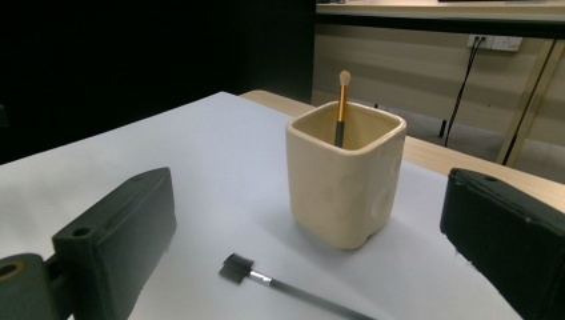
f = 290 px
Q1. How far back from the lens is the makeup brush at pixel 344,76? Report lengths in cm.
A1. 27.3 cm

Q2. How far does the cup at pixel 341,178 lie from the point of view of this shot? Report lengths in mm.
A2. 217 mm

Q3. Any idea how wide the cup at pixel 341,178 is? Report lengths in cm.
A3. 9.6 cm

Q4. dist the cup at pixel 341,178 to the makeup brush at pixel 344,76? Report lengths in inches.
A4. 4.3 in

